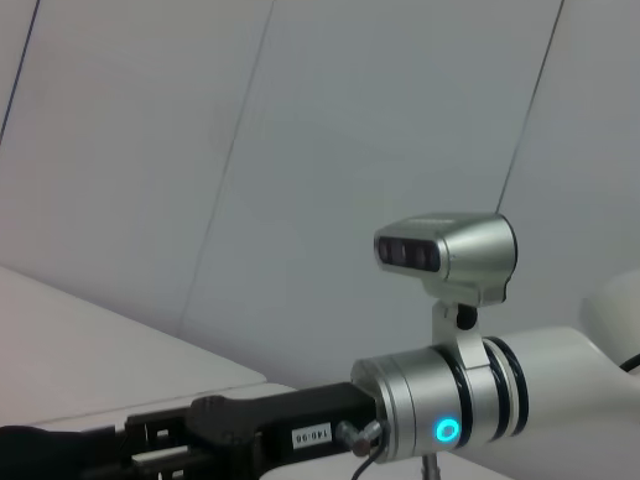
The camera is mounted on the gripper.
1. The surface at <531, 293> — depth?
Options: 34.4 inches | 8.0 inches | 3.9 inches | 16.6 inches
34.4 inches
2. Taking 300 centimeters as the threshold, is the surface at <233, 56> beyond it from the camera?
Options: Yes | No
No
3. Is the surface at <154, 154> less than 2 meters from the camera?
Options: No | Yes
Yes
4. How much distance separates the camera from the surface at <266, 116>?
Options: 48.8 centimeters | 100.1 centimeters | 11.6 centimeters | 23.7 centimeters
100.1 centimeters
